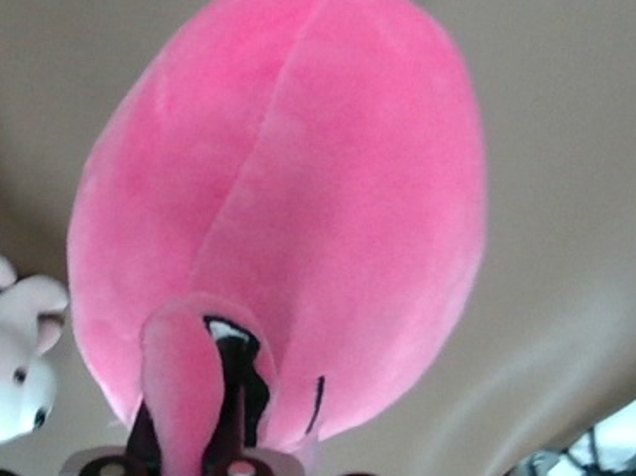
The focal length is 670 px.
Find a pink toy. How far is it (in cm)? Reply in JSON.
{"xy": [282, 210], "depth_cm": 17.5}
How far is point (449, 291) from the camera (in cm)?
19.2
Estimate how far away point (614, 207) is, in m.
0.48
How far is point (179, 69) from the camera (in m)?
0.19
